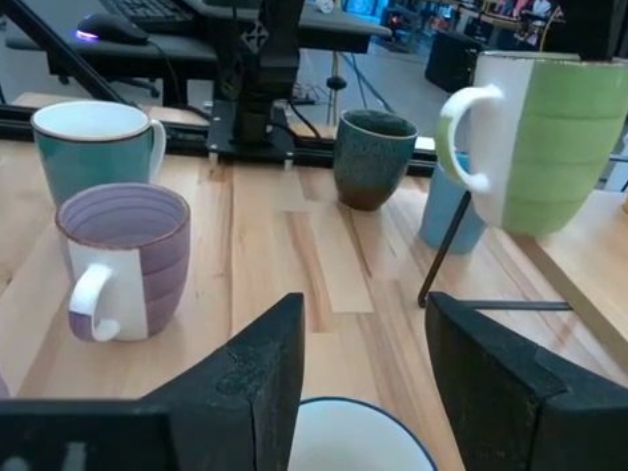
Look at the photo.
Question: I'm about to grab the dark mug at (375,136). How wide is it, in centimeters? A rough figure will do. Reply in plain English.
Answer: The breadth of the dark mug at (375,136) is about 9 cm.

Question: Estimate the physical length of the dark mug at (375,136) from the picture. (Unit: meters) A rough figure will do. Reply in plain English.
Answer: Lengthwise, the dark mug at (375,136) comes in at around 0.13 m.

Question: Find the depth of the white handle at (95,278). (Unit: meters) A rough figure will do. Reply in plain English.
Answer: In camera coordinates, the white handle at (95,278) has a depth of 0.27 m.

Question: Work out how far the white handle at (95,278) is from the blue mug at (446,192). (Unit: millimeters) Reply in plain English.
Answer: The estimated distance from the blue mug at (446,192) to the white handle at (95,278) is 366 mm.

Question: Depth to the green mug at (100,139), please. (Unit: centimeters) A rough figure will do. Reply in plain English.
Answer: Along the camera's viewing axis, the green mug at (100,139) is 35 cm out.

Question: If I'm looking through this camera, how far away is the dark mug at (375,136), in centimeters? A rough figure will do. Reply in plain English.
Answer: The range from the camera to the dark mug at (375,136) is 50 cm.

